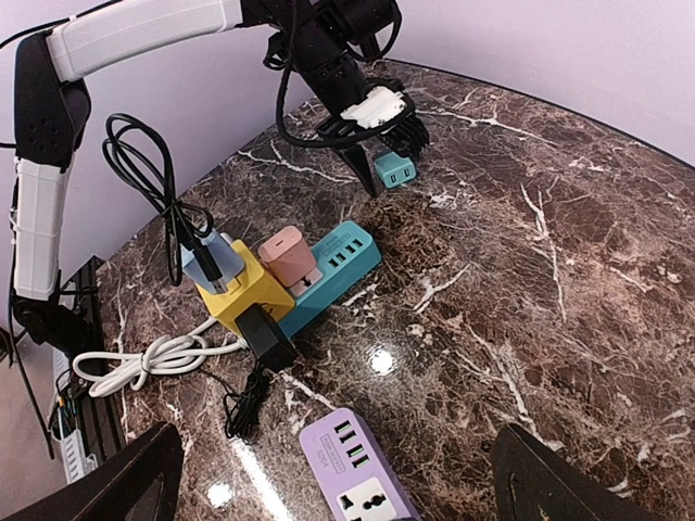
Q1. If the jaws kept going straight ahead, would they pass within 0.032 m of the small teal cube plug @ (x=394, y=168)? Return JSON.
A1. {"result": false}

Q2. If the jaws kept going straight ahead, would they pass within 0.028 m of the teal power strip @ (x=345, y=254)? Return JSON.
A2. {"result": false}

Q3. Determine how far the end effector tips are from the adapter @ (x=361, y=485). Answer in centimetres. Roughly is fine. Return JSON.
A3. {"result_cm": 17}

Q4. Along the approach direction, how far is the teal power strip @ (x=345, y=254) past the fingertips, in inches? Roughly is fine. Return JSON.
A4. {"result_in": 11}

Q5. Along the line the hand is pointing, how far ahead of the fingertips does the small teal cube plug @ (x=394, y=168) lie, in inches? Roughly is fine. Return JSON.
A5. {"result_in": 14}

